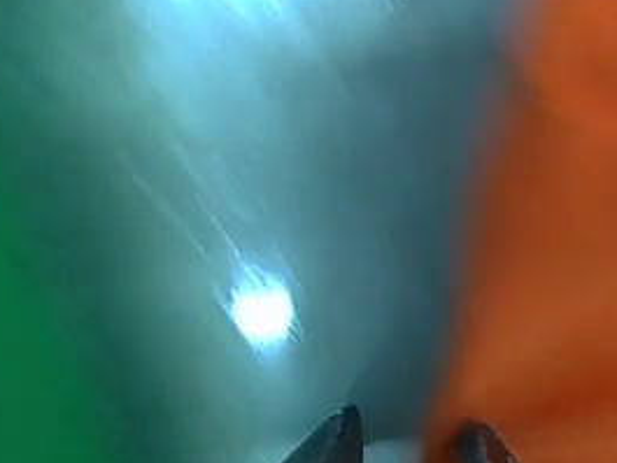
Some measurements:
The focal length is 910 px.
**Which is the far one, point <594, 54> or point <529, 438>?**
Point <529, 438> is more distant.

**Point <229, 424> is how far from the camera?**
Approximately 16 centimeters.

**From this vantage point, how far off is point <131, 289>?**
Close to 15 centimeters.

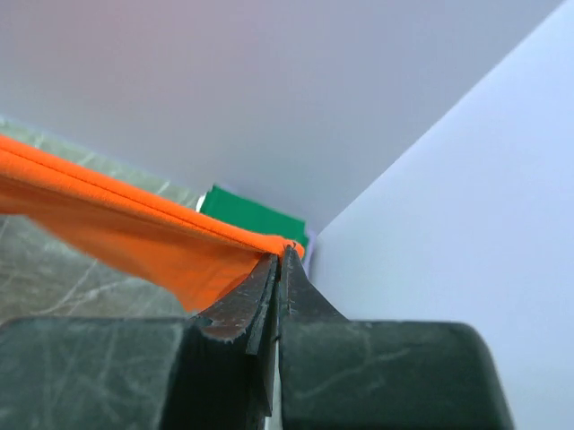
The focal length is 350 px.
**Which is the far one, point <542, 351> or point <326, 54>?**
Point <326, 54> is more distant.

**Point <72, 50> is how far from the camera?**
Approximately 54 centimeters.

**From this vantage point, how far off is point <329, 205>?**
Close to 77 centimeters.

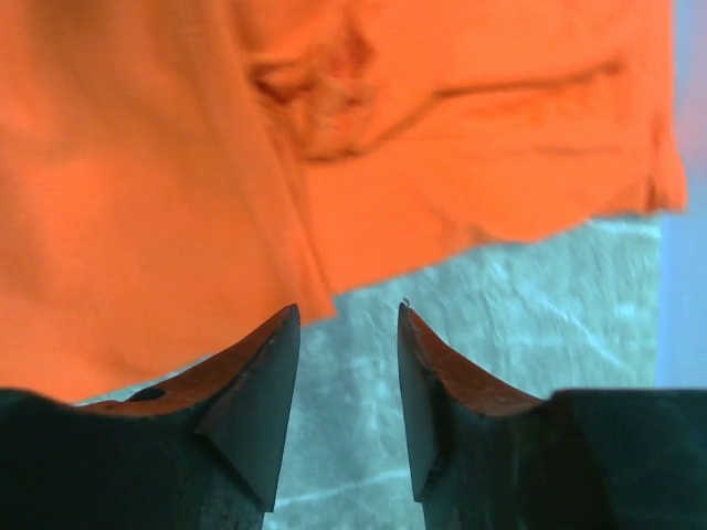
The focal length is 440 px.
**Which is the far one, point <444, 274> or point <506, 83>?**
Point <444, 274> is more distant.

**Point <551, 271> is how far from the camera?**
Approximately 25 centimeters.

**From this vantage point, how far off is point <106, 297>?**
Close to 16 centimeters.

